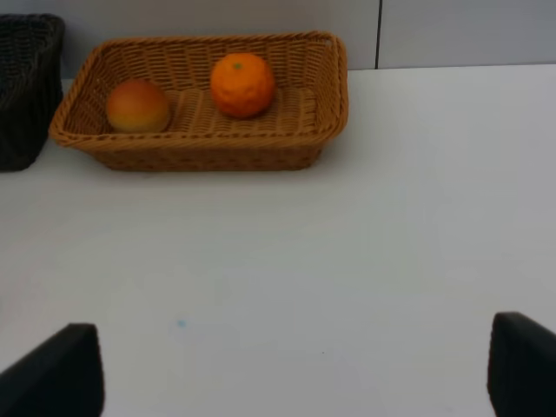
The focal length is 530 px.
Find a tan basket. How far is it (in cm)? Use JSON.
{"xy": [201, 152], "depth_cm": 51.8}
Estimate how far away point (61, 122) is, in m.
0.52
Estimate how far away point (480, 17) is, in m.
0.60
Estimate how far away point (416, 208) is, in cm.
50.3
